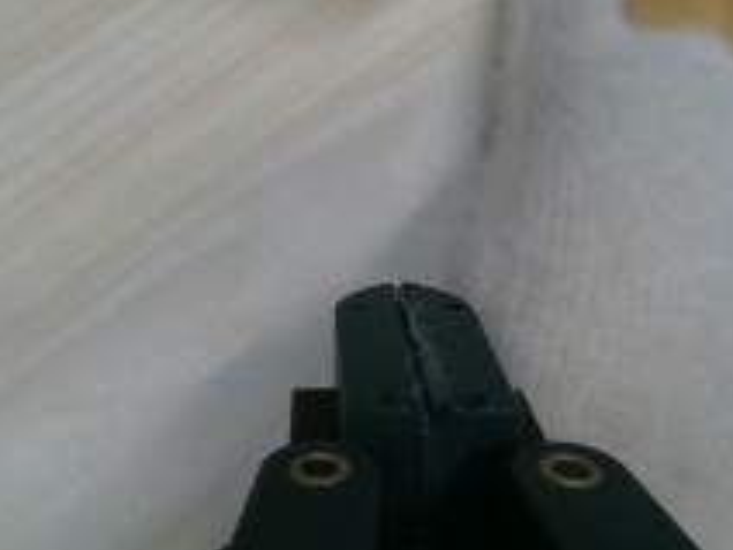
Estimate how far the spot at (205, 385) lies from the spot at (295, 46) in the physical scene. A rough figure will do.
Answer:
7 cm
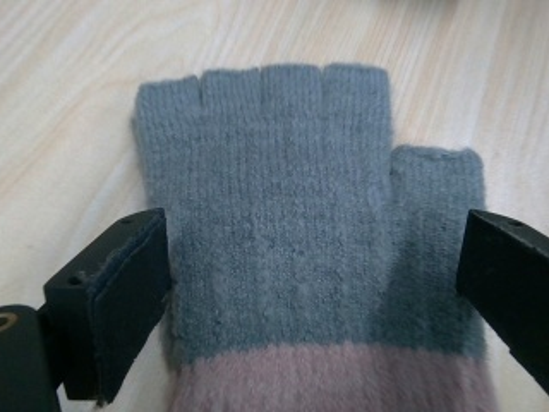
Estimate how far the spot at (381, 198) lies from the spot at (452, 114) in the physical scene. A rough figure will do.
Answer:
6 cm
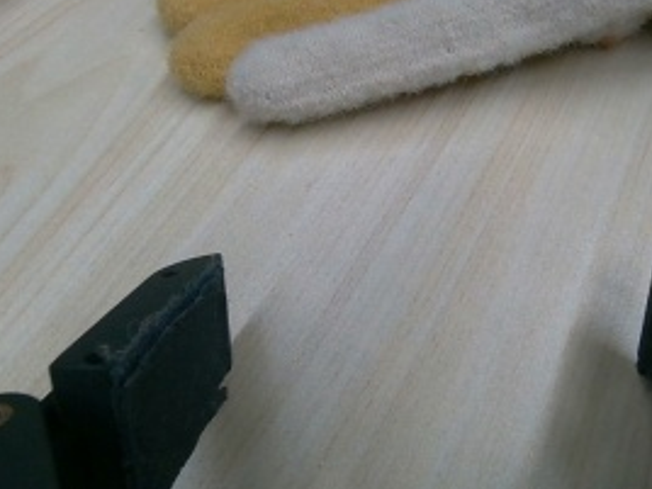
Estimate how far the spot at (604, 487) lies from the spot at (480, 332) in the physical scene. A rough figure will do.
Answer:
4 cm
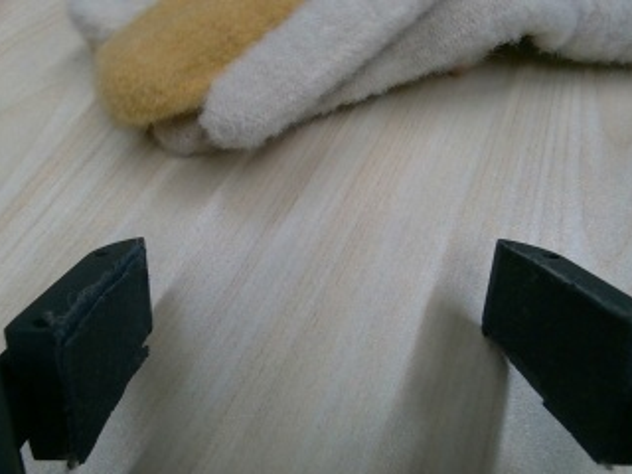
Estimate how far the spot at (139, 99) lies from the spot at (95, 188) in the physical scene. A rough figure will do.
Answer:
3 cm
